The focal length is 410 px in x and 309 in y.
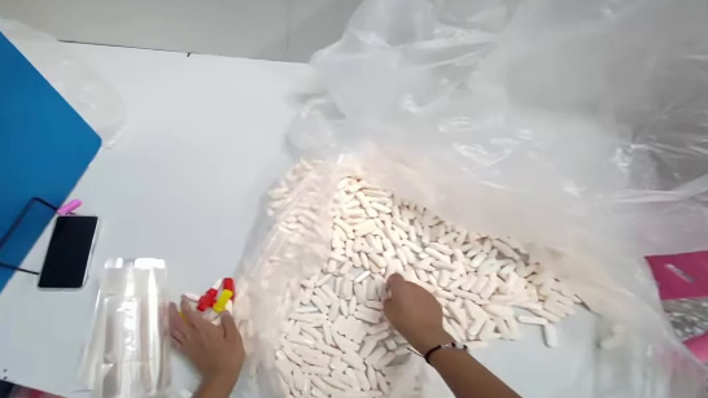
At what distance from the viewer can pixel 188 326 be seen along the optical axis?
1.733ft

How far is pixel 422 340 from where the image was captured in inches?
20.39

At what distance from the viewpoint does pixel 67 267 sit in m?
0.592

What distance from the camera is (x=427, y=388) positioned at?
614 millimetres

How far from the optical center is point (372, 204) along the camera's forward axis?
28.44 inches

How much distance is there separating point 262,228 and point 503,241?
1.283 ft

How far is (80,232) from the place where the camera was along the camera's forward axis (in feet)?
2.036

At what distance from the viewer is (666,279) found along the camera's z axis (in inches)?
41.65

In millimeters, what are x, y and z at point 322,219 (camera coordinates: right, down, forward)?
(-51, 42, 662)

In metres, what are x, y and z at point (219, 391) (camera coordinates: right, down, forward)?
(-0.152, 0.291, 0.455)

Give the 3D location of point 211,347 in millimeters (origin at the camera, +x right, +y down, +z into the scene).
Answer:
(-180, 253, 506)

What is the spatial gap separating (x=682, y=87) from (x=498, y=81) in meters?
0.201

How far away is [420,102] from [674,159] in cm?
33.4

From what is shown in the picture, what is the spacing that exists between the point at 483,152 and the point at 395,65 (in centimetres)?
23.9

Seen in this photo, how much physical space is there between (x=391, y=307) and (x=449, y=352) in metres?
0.103

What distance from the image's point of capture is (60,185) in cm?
62.5

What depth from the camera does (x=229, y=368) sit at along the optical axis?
0.495 m
